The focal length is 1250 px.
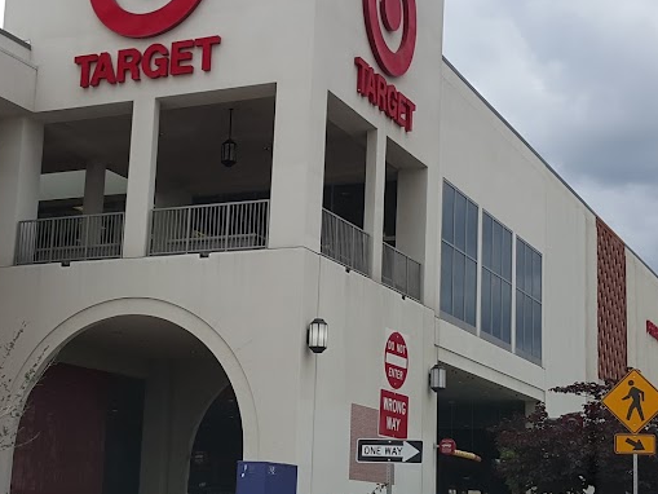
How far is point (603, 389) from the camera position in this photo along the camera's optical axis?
94.7 feet

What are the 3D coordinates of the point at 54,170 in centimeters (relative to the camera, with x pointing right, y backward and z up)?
(-754, -3397, 212)

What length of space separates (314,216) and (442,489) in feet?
67.0

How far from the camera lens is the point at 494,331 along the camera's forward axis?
3687 cm

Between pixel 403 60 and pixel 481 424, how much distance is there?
57.5 feet

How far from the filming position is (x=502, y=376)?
3686 centimetres

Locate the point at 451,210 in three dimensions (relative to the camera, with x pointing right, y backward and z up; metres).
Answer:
(3.20, -33.37, 0.97)

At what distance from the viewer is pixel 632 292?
5672 centimetres

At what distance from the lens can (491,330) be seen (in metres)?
36.6

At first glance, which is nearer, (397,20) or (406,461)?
(406,461)

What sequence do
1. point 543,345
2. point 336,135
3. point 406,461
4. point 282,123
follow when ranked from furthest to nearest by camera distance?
1. point 543,345
2. point 336,135
3. point 282,123
4. point 406,461

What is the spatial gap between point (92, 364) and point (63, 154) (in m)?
5.45

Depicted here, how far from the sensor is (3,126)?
27.8 m

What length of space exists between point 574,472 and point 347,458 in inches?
196

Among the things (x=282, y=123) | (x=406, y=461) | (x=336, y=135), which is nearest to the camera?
(x=406, y=461)

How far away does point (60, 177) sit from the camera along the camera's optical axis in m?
34.7

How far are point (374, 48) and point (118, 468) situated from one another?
14.1m

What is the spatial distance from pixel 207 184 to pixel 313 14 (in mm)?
9925

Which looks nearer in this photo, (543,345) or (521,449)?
(521,449)

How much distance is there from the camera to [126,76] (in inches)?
1043

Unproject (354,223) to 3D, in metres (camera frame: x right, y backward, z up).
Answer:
(0.69, -34.59, 0.66)

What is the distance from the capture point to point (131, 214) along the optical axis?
85.0 ft

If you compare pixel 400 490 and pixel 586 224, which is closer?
pixel 400 490
